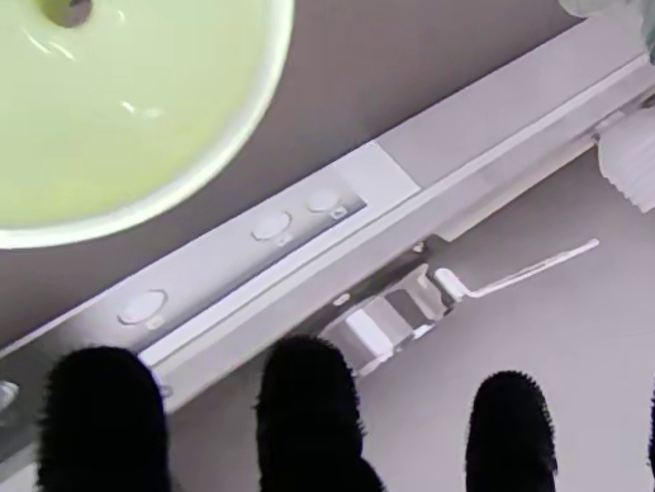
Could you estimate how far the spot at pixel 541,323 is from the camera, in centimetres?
48.1 cm
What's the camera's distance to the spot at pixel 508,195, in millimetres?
530 mm
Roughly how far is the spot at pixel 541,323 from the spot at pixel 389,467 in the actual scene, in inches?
5.9 in
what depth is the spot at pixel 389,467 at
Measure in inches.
17.4 in
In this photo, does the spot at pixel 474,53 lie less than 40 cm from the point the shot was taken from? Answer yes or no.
No
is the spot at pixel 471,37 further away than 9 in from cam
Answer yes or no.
Yes
